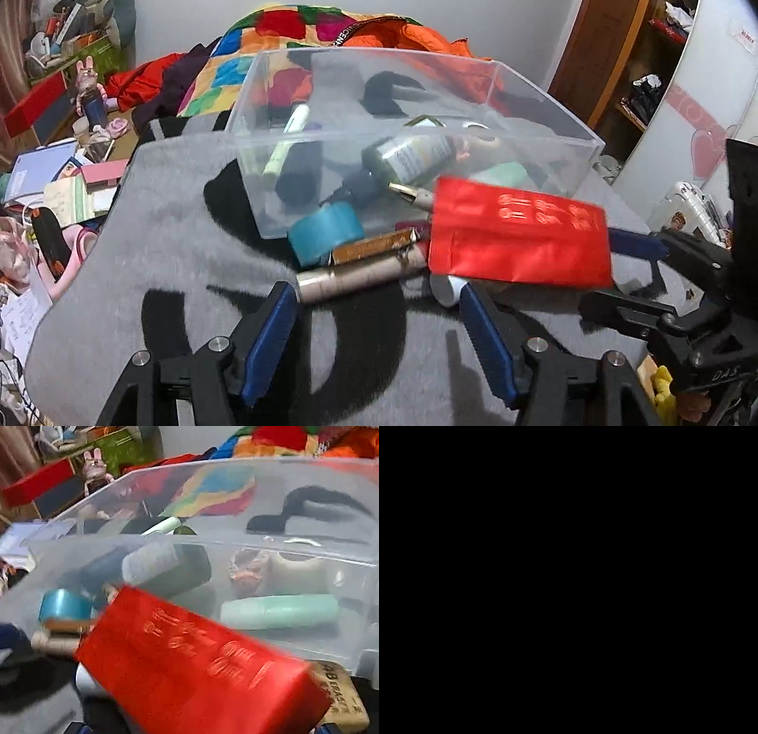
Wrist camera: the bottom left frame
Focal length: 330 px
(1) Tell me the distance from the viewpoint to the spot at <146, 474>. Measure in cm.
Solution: 33.4 cm
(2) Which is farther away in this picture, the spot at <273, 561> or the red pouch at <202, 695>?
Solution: the spot at <273, 561>
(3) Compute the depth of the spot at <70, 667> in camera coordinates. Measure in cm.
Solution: 20.2 cm
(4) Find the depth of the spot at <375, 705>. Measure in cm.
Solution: 13.3 cm
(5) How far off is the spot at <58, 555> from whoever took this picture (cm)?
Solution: 21.8 cm
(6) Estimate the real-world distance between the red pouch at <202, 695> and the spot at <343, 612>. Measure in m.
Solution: 0.075 m
